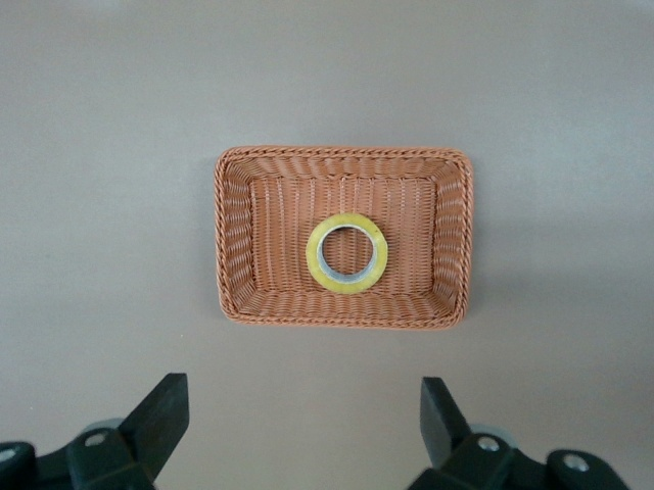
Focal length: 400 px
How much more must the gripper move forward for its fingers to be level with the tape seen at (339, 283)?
0.394 meters
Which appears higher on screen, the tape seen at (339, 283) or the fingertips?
the tape seen at (339, 283)
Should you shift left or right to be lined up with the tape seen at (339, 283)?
right
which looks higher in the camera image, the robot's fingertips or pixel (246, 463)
the robot's fingertips
